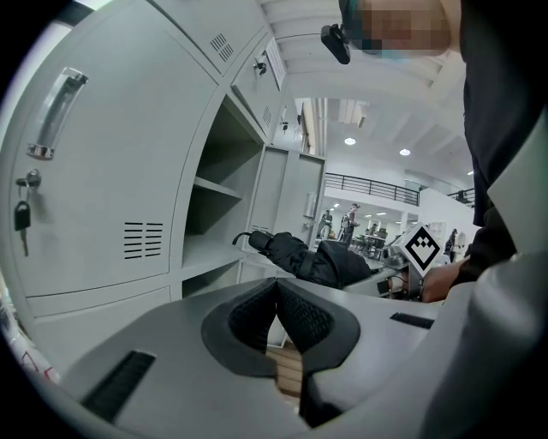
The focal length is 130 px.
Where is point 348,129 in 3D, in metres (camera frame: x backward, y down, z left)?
(-4.167, -3.503, -2.945)

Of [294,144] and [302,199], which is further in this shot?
[294,144]

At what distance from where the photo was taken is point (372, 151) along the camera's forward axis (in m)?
4.521

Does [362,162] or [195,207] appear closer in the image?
[195,207]

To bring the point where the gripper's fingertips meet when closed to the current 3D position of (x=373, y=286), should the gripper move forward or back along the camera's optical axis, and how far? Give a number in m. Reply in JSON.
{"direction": "forward", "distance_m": 0.049}

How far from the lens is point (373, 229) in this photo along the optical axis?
4.767m

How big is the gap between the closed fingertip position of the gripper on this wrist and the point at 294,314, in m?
0.035

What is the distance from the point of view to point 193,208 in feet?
1.982

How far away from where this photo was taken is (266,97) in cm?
38.3

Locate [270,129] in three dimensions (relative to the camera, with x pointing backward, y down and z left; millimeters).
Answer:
(-478, -370, 17)

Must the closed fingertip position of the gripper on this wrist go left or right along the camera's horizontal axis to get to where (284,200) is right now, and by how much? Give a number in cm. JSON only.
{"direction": "right", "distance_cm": 3.2}

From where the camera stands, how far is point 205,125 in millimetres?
221

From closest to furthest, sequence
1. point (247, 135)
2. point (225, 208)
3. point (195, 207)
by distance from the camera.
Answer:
point (247, 135), point (225, 208), point (195, 207)

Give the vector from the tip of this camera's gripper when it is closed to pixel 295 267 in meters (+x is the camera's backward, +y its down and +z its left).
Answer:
(-0.149, 0.050, -0.037)

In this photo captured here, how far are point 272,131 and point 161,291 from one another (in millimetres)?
652

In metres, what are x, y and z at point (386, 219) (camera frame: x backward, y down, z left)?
(-4.891, 0.063, -5.204)

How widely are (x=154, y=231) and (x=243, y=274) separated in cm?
38.0

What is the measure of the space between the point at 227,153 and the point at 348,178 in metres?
6.634

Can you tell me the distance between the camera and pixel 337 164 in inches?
220.94

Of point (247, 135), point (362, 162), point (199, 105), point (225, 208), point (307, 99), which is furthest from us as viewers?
point (362, 162)

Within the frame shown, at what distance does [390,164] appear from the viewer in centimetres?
451.1

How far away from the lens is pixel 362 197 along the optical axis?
5.518 m

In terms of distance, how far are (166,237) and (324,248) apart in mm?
305

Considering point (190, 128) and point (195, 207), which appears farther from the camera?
point (195, 207)

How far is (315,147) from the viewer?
532.2 cm

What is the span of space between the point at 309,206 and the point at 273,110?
0.439 m

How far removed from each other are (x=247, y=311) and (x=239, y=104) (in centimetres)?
44.3
